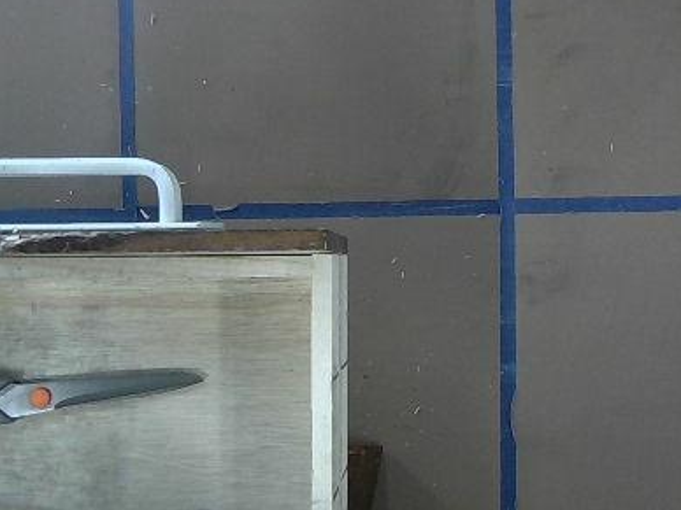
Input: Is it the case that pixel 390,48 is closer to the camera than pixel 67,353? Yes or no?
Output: No
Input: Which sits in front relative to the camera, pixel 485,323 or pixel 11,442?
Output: Pixel 11,442
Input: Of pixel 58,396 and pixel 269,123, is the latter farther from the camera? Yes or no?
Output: Yes
